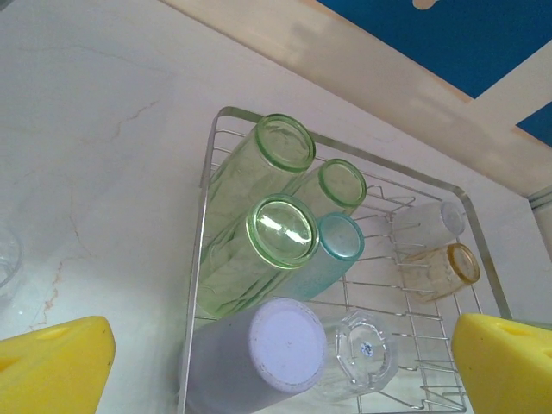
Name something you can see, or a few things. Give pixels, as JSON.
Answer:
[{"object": "silver wire dish rack", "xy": [203, 208]}]

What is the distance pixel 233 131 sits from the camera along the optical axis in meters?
0.488

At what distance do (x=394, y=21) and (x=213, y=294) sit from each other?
1.764 ft

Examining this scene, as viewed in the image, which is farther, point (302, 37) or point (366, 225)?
point (302, 37)

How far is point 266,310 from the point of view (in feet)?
0.735

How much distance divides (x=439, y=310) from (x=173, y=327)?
0.404 metres

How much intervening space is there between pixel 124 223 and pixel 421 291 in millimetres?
412

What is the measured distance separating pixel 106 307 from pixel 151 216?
10.6cm

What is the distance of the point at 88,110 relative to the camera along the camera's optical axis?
16.00 inches

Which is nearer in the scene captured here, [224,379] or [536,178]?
[224,379]

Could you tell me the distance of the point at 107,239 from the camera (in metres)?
0.348

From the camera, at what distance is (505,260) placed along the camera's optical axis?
68.0 centimetres

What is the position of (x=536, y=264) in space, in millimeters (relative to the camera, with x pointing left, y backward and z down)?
(-567, -730, 126)

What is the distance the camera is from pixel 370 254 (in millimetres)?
507

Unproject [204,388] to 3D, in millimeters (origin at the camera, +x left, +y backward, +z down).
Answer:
(52, -246, 133)

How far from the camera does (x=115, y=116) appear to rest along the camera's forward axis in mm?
420

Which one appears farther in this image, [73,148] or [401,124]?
[401,124]

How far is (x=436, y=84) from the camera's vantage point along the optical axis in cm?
65.5
